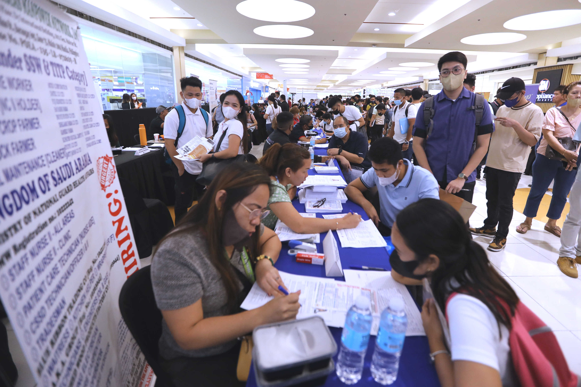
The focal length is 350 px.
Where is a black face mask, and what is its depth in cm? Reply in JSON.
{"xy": [404, 266], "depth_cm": 128.1}
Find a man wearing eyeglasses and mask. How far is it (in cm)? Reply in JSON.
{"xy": [452, 130], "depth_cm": 231.8}
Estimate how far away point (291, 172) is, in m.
2.00
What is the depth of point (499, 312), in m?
1.07
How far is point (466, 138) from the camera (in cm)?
230.8
